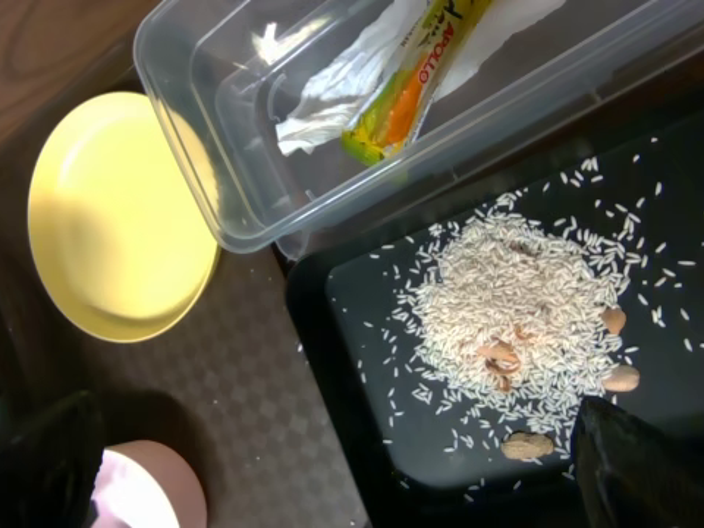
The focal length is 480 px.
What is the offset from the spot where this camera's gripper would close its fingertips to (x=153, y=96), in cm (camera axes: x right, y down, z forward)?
(-9.4, -11.8, 13.6)

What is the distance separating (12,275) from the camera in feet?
1.344

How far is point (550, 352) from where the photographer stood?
271 millimetres

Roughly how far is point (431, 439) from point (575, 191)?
16.9cm

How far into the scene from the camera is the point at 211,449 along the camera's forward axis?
351 mm

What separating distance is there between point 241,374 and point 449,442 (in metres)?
0.149

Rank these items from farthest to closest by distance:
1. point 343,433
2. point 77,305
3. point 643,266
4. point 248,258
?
point 77,305, point 248,258, point 343,433, point 643,266

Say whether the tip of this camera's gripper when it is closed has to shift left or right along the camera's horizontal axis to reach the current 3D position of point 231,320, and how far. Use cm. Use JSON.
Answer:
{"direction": "left", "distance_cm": 8.3}

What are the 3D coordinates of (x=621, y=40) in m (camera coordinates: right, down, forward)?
(0.112, -0.093, 0.201)

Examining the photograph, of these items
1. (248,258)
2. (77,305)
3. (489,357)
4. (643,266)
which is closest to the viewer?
(643,266)

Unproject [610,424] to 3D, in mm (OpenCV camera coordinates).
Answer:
(45, 28, 83)

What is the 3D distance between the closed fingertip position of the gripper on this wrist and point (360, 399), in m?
0.223

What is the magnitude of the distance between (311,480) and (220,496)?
0.259ft

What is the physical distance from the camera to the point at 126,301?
14.42 inches

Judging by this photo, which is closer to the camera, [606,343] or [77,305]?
[606,343]

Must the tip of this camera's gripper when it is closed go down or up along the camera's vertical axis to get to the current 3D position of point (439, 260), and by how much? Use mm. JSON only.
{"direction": "up", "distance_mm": 37}

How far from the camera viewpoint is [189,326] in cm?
35.1

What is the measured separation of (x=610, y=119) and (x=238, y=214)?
0.658ft

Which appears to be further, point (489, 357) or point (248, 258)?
point (248, 258)

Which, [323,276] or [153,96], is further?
[323,276]

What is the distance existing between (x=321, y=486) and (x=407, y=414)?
0.082 meters

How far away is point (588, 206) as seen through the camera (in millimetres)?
262

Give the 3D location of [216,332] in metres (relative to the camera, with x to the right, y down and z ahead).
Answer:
(-0.099, 0.050, 0.344)

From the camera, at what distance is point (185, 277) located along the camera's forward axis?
0.347 meters

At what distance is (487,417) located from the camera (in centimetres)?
28.6

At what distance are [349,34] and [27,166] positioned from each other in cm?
30.3

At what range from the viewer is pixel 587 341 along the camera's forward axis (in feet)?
0.870
